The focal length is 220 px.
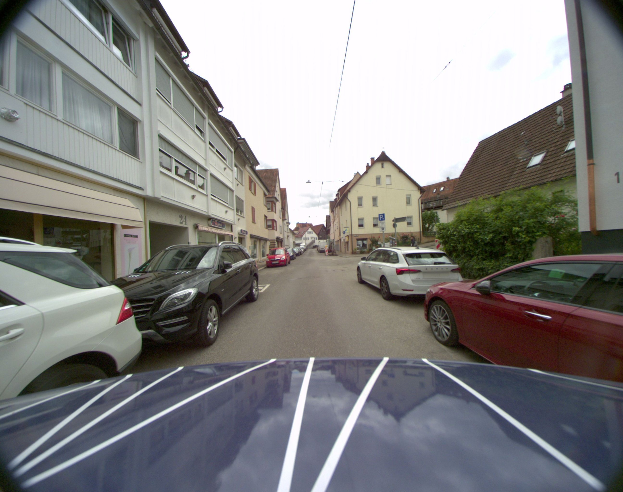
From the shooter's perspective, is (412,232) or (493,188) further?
(412,232)

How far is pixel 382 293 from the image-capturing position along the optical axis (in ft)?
20.0

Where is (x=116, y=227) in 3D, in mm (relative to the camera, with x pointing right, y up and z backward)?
(-4881, 515, -5442)

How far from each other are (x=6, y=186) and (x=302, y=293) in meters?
6.80

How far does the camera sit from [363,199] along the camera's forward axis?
3121 cm

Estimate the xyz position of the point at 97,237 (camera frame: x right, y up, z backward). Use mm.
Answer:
(-6011, 315, -6125)

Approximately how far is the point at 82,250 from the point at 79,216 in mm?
3548

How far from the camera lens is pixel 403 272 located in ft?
17.2

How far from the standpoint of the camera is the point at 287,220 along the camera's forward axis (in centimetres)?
5238

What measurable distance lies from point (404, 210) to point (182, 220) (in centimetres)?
2886

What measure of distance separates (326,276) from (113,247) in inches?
344

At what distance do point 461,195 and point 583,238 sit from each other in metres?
17.5

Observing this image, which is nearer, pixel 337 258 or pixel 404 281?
pixel 404 281

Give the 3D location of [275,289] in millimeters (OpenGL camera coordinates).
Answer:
(-1516, -1645, -8831)

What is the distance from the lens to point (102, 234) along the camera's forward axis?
6126mm

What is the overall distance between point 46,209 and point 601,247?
10.4 m

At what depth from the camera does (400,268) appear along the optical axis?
541cm

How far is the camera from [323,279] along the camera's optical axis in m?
11.0

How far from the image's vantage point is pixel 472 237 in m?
7.31

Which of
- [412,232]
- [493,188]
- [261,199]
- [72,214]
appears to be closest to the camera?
[72,214]

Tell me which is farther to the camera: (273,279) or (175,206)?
(273,279)

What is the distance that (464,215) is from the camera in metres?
8.54

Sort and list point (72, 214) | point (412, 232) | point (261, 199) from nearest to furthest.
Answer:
1. point (72, 214)
2. point (261, 199)
3. point (412, 232)
